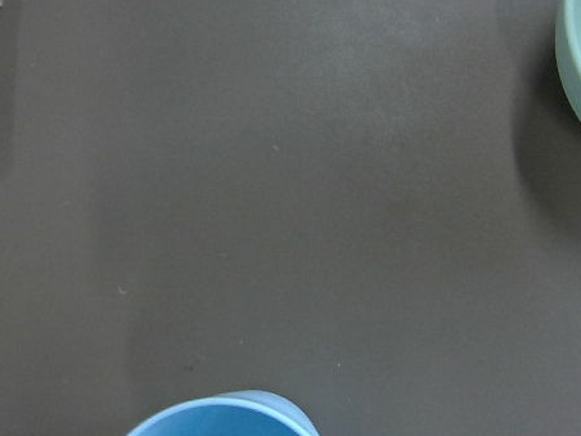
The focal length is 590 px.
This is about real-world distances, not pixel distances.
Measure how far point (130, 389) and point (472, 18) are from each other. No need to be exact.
22 cm

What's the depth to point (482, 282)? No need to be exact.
25 cm

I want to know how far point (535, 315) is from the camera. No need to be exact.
25 cm

